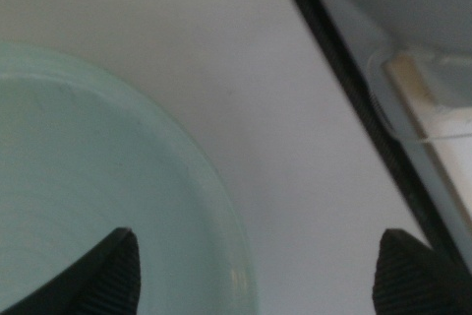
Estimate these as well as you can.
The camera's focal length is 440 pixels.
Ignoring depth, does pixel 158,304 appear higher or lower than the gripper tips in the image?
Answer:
lower
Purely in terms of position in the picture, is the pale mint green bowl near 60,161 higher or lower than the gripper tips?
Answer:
higher
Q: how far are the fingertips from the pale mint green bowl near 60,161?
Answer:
90 mm
